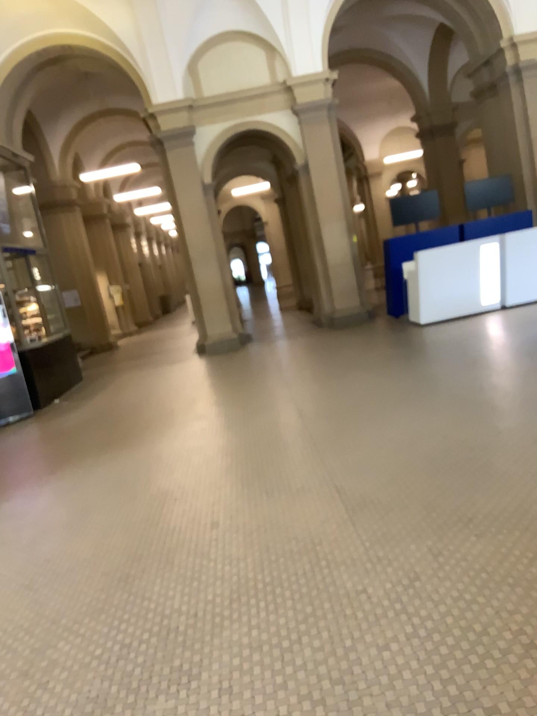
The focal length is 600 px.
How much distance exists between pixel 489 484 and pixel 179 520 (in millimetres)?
1853

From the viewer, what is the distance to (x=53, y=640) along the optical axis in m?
2.69

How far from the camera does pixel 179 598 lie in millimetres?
2822

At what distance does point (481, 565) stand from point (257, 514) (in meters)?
1.40

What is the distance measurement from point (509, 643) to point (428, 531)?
2.92 feet

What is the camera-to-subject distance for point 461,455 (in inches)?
152

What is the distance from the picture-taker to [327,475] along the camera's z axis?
3980 millimetres

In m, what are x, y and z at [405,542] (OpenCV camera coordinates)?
(0.66, 0.90, 2.91)

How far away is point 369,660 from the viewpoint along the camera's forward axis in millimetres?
2139

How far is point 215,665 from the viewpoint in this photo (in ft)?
7.50

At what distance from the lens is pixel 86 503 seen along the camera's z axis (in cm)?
440

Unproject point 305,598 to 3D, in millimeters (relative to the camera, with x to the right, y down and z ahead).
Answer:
(153, 1050, 2609)

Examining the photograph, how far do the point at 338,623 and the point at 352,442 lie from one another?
2.21m

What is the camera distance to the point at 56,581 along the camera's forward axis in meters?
3.25

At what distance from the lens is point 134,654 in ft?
8.09

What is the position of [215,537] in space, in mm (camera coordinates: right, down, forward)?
(-305, 1021, 3398)
